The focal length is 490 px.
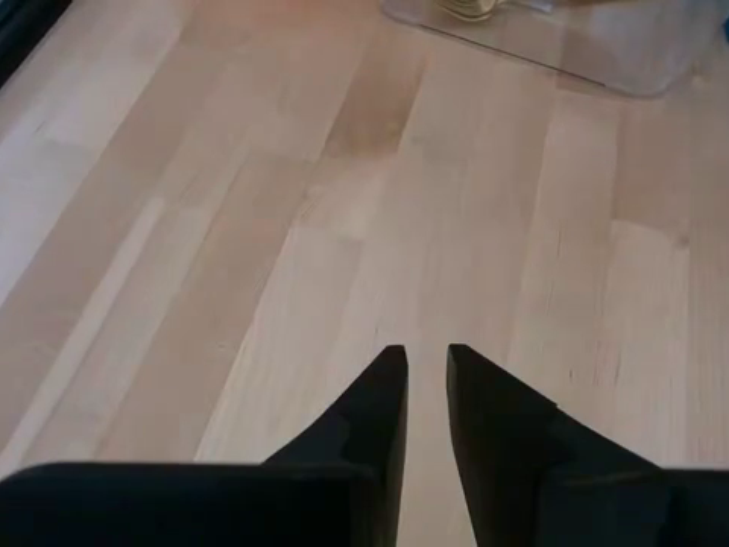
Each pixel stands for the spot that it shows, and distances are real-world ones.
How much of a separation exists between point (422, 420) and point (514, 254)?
0.11 m

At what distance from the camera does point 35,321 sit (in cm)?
27.9

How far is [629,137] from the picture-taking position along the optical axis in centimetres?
32.3

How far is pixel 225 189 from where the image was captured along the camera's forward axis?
12.36 inches

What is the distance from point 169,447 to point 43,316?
109 mm

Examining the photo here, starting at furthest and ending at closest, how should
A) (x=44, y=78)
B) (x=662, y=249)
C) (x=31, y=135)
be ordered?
(x=44, y=78) → (x=31, y=135) → (x=662, y=249)

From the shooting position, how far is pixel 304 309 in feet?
0.91

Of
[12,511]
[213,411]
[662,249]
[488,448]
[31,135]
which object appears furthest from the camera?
[31,135]

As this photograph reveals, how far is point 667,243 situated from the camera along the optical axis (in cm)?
28.8

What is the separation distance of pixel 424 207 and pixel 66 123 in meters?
0.25

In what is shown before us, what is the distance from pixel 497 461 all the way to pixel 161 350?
0.24 metres

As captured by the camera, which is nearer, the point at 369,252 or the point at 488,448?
the point at 488,448

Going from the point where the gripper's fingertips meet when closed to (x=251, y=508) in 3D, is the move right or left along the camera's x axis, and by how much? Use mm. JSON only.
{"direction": "left", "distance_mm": 21}

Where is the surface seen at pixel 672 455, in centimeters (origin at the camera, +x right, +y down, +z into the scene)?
(15.3, 9.0, 23.8)

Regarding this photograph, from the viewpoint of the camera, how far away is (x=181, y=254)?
0.29 m

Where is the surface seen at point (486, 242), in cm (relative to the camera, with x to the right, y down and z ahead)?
(7.3, -1.9, 29.2)

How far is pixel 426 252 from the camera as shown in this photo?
0.29 metres

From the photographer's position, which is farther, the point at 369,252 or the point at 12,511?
the point at 369,252

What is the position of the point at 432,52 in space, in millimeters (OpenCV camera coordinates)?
(50, -163, 362)

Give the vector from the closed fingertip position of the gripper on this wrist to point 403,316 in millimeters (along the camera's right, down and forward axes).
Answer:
(9, 4, 165)

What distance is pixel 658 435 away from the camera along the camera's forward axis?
9.53 inches

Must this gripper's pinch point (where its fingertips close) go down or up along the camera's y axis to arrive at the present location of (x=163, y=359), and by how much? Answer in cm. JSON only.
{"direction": "down", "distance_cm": 2.6}

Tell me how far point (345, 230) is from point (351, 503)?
26.7 cm

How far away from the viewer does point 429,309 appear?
0.28 m

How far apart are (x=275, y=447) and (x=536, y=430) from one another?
0.20m

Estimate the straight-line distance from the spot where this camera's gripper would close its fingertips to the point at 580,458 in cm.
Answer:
5.2

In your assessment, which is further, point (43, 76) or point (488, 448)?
point (43, 76)
